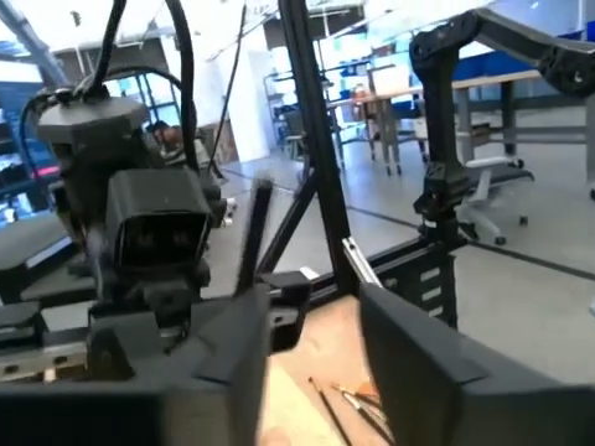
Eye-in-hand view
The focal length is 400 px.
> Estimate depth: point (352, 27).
511.7 centimetres.
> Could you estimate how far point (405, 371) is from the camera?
7.7 centimetres.
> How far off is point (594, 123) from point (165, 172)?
366.9 centimetres.
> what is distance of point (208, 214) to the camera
20.7 centimetres.
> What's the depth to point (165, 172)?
20.9 centimetres.
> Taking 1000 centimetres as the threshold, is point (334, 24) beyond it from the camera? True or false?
False.
